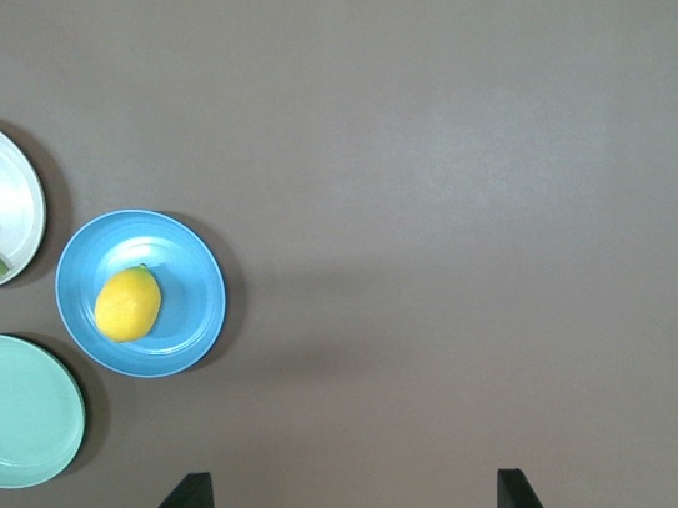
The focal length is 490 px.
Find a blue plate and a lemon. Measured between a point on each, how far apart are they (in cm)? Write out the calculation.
Blue plate: at (120, 240), depth ≈ 56.0 cm
Lemon: at (129, 300), depth ≈ 51.1 cm
Gap in the image plane ≈ 7.9 cm
Depth gap = 56.0 - 51.1 = 4.9 cm
Distance = √(gap in the image plane² + depth gap²) = √(7.9² + 4.9²) = 9.3 cm
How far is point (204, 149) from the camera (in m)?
0.553
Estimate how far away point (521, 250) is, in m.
0.565
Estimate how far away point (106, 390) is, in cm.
60.3
